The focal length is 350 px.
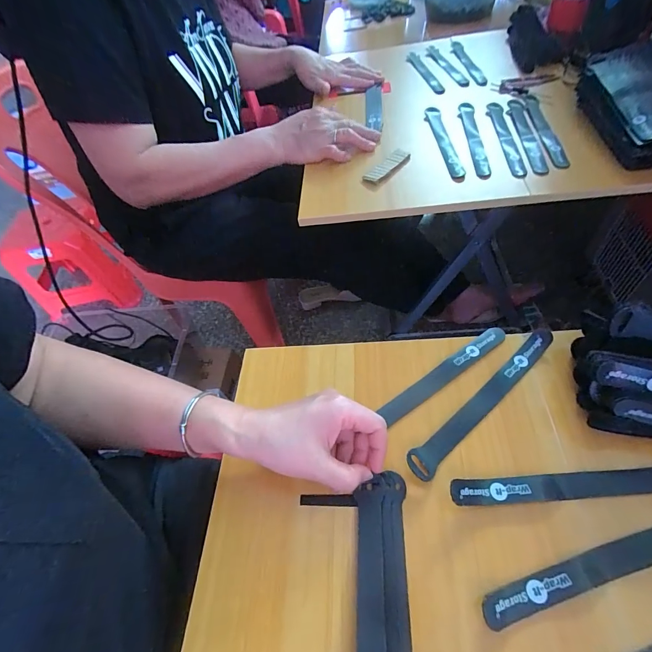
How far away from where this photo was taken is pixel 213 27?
664 millimetres

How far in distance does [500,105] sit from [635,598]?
712 millimetres

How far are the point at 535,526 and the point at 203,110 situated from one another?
2.371 ft

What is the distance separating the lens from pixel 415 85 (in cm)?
73.1

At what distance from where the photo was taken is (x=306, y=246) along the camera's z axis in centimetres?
71.2

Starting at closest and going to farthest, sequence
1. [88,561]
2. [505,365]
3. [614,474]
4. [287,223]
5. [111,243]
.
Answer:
[88,561] → [614,474] → [505,365] → [287,223] → [111,243]

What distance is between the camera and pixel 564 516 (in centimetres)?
26.2

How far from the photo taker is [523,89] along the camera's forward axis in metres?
0.663

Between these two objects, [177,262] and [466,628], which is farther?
[177,262]

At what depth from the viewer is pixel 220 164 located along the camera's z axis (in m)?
0.543

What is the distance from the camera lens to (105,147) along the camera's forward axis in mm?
530

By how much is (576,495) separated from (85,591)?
1.101 feet

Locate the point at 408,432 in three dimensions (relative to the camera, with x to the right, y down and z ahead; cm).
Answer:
(7.5, 9.6, 31.2)

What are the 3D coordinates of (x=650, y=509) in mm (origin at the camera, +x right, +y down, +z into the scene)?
(251, 141, 258)

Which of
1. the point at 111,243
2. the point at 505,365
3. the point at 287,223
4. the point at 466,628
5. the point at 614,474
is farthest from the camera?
the point at 111,243

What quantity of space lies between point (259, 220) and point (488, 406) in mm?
545

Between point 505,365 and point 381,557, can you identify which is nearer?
point 381,557

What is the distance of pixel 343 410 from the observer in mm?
275

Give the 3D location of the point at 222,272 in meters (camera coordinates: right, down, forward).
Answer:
(-0.214, -0.114, 0.757)

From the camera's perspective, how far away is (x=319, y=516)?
29.0cm

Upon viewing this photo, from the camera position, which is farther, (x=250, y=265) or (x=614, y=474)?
(x=250, y=265)

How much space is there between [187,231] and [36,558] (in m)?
0.599

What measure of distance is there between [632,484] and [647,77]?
0.635 m
